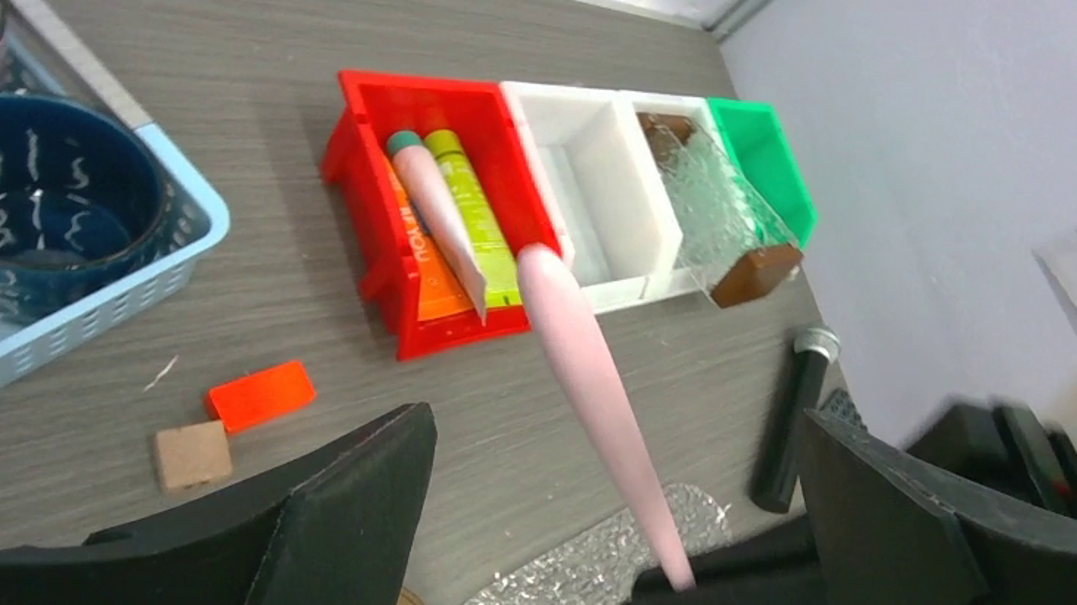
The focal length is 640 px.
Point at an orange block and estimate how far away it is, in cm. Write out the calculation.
Pixel: (273, 392)
Opposite edges: (252, 374), (268, 420)
Apparent size = √((268 − 252)² + (420 − 374)²) = 49 px
Physical size ≈ 2.8 cm
Distance = focal length × physical size / apparent size = 640 × 2.8 / 49 = 36.6 cm
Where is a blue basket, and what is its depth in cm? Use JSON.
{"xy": [39, 342], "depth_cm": 27.9}
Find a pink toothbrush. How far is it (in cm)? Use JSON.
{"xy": [556, 303], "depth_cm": 15.2}
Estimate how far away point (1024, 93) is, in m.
0.637
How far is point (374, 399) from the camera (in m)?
0.424
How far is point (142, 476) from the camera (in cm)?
33.6
